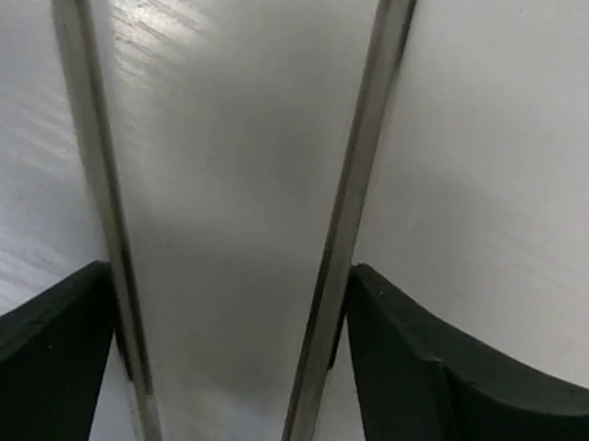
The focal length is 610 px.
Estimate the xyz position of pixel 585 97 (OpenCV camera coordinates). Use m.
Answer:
(0.072, -0.031, 0.153)

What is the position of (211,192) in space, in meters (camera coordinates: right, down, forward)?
(-0.020, -0.007, 0.147)

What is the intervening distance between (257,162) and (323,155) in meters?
0.016

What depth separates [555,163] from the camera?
15.6 centimetres

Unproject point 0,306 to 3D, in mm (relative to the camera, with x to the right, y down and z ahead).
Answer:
(-74, 22, 147)

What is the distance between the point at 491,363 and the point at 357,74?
0.080 meters

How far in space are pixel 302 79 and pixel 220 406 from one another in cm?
8.8

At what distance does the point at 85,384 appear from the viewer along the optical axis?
126 millimetres

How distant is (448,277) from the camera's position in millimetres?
160

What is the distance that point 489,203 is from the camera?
0.156 metres

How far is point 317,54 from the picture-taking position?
14.2cm

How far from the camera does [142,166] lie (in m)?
0.143

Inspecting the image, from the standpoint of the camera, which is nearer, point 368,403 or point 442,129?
point 368,403

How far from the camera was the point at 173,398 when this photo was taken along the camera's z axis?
6.24 inches

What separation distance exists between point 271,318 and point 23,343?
74 millimetres

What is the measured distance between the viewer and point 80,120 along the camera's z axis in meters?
0.138

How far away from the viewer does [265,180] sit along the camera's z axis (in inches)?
5.81

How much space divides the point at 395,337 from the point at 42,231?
3.54 inches

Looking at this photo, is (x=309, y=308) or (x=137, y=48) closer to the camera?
(x=137, y=48)

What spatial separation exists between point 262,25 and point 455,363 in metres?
0.088
